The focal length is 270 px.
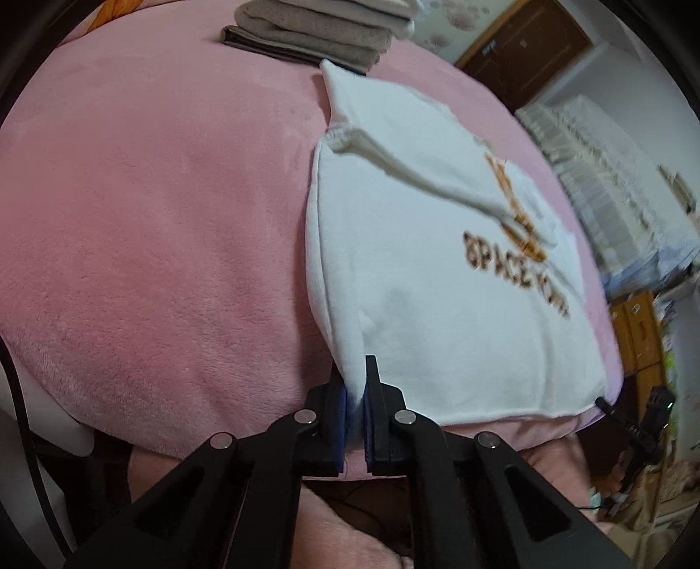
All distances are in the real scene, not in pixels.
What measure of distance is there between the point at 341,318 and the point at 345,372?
24 mm

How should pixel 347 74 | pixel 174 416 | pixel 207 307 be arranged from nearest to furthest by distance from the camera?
1. pixel 174 416
2. pixel 207 307
3. pixel 347 74

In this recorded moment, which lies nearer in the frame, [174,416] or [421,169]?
[174,416]

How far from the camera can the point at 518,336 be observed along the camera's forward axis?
0.184 meters

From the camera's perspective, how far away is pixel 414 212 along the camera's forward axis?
188 mm

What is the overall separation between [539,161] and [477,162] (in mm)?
678

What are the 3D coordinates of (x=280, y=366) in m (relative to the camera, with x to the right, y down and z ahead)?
(-0.031, 0.031, 0.116)

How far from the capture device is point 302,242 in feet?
0.468

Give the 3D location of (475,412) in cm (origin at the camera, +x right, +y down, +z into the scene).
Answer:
(7.9, 7.2, 14.4)

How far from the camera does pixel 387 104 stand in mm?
243

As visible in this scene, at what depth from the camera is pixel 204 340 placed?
106 millimetres

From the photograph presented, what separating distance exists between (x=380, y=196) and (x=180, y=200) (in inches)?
5.09

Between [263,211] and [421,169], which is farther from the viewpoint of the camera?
[421,169]

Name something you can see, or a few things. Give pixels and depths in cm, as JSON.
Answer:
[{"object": "pink fleece bed cover", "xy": [153, 218], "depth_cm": 10.9}]

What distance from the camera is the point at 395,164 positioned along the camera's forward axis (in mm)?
197

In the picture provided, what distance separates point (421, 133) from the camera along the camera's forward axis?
0.242 meters

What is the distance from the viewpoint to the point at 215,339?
0.108 m

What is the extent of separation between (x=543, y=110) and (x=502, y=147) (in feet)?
5.714
